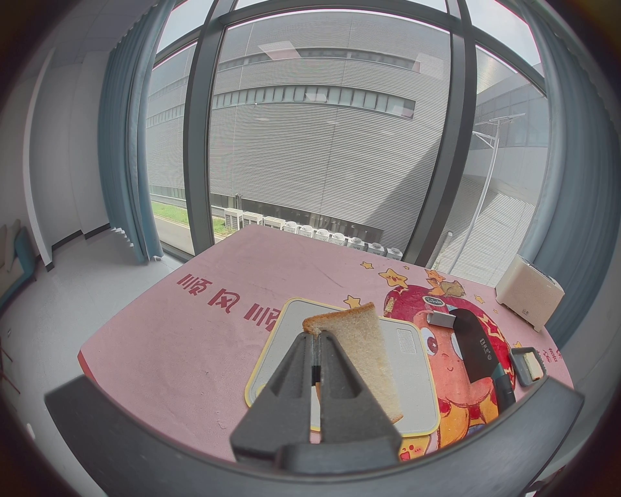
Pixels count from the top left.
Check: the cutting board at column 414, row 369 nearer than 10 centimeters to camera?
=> No
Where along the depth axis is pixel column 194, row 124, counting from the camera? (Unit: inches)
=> ~30.9 inches
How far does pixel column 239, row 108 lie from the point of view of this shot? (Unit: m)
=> ~0.766 meters
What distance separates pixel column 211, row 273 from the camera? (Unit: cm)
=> ~32.6 centimeters
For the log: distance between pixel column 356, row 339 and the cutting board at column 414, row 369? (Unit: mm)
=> ~225 millimeters
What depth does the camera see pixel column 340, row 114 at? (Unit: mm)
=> ~646 millimeters
